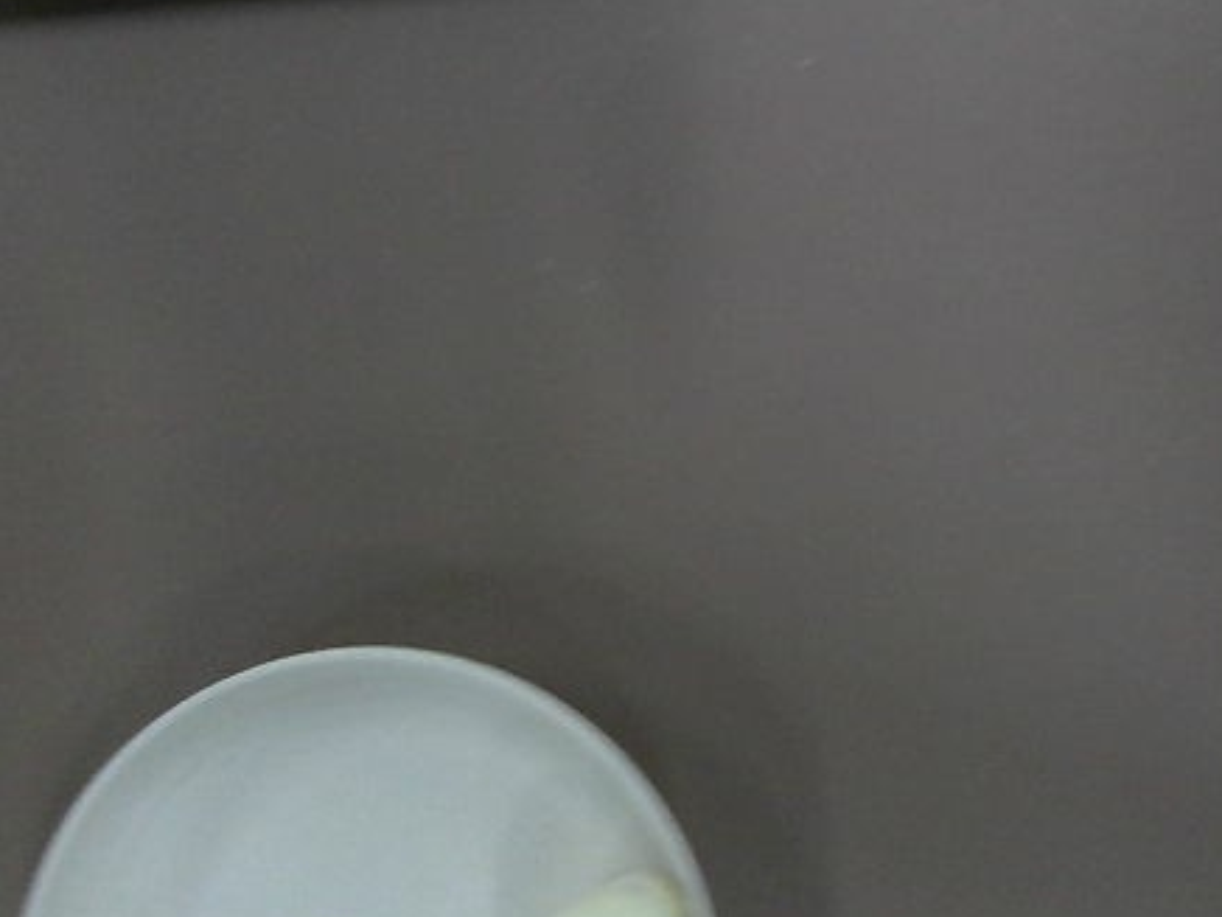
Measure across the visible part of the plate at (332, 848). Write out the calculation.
Real size ≈ 17.2 cm
Edge pixels: (51, 845), (685, 845)
Size in the image = 685 - 51 = 634 px
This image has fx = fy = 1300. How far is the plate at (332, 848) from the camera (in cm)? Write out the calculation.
Distance from the camera = focal length · real size / size in the image = 1300 · 17.2 / 634 = 35.3 cm
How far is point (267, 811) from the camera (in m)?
0.37
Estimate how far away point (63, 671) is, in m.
0.38
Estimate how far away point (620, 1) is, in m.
0.38
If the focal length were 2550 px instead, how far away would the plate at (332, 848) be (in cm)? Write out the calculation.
Distance from the camera = focal length · real size / size in the image = 2550 · 17.2 / 634 = 69.2 cm
